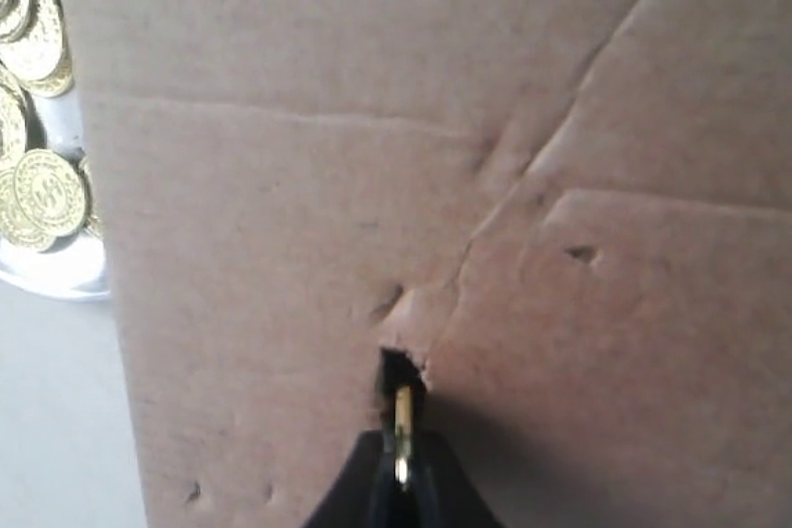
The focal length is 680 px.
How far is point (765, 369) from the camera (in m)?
0.10
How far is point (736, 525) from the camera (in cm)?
11.3
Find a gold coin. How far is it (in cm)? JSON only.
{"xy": [49, 187], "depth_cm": 27.4}
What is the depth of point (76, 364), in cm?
31.8
